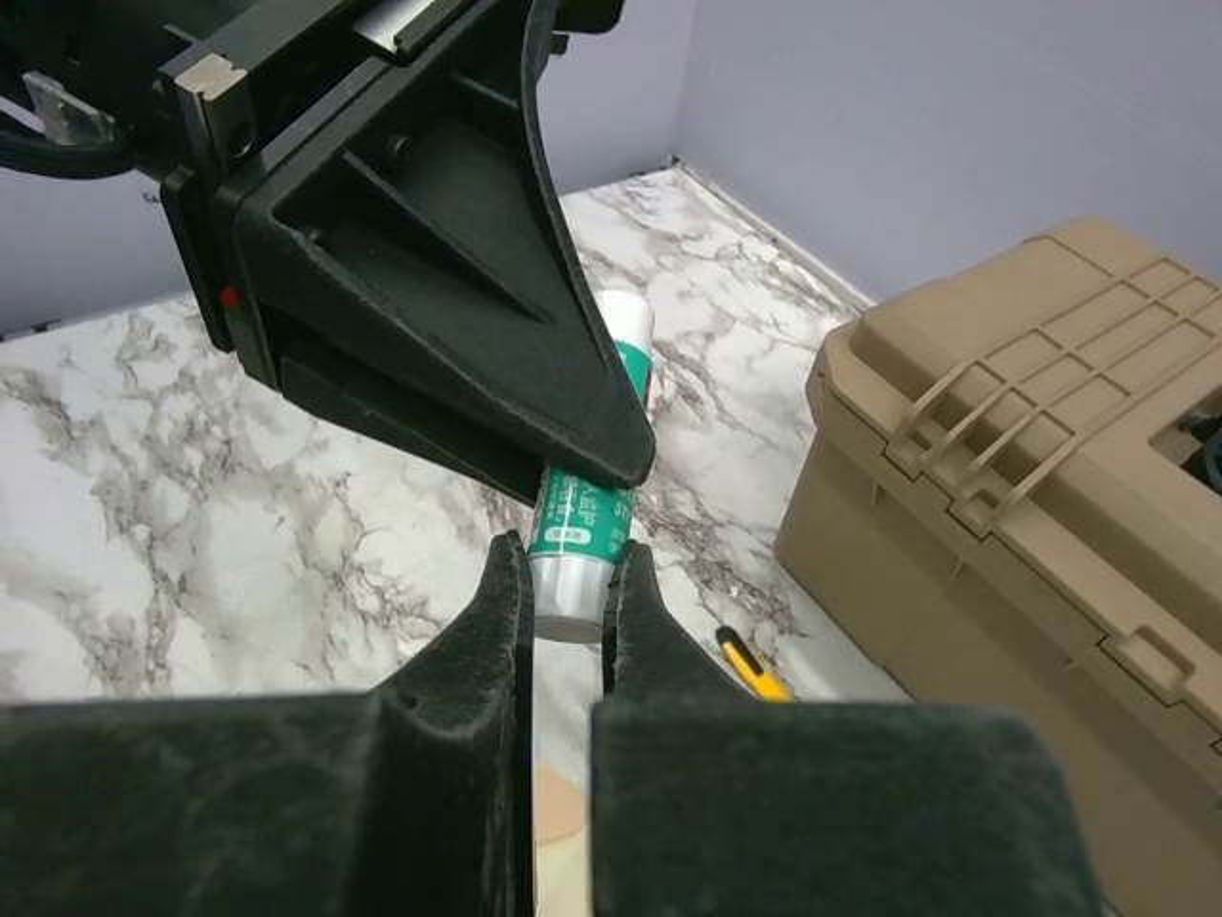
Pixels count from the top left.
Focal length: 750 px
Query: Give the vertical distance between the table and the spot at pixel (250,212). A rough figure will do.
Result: 351mm
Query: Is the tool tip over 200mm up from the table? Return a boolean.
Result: true
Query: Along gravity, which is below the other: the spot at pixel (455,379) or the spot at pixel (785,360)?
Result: the spot at pixel (785,360)
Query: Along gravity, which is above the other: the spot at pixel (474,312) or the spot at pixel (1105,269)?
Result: the spot at pixel (474,312)
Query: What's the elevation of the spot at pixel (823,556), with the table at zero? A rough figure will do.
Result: 49mm
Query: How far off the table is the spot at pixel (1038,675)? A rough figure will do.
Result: 112mm
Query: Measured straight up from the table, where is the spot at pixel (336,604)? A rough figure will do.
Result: 0mm
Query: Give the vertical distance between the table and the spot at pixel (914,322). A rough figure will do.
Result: 214mm
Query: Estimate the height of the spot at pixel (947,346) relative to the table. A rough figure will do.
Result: 216mm
